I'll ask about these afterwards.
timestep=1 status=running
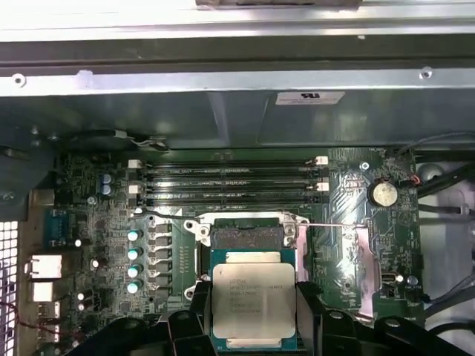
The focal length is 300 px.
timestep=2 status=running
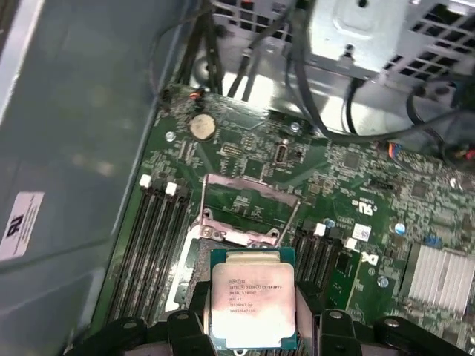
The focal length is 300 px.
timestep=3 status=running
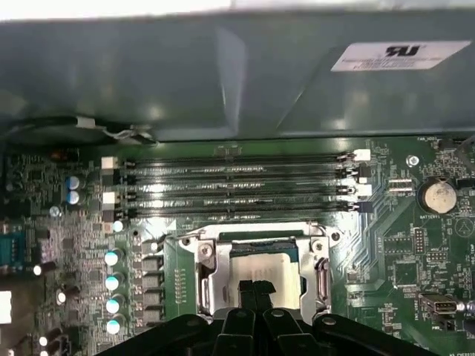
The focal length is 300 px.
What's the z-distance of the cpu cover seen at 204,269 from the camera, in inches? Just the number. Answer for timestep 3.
7.2

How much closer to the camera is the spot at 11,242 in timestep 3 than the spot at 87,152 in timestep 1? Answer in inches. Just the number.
2.8

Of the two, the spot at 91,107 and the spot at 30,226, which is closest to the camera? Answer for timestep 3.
spot at 91,107

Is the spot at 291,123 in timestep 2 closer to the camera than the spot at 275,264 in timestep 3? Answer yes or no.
no

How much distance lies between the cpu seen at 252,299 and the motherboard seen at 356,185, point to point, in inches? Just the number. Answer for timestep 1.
5.6

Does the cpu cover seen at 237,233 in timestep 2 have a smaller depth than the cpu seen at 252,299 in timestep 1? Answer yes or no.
no

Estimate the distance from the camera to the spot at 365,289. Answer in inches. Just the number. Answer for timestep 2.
9.0

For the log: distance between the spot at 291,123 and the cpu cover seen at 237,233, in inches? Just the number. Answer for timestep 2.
3.8

